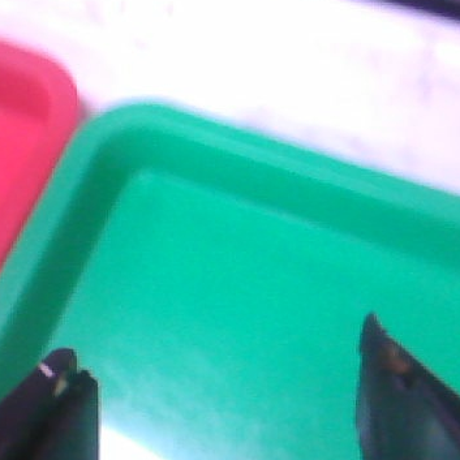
L/R offset to the green tray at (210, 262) from the tips? Answer in mm.
Answer: Left by 5 mm.
Along the line the hand is pointing, how far ahead of the fingertips does the green tray lie? Answer in mm.
Answer: ~182 mm.
